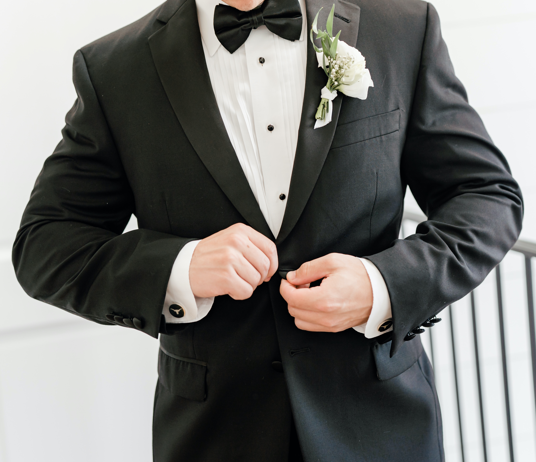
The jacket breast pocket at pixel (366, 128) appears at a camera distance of 100 centimeters.
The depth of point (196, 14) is 105 centimeters.
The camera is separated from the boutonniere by 96 centimeters.
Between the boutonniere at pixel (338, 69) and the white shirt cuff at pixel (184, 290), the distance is 34 centimeters.
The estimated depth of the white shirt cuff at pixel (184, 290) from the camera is 94 centimeters.
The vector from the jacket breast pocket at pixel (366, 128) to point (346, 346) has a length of 30 centimeters.
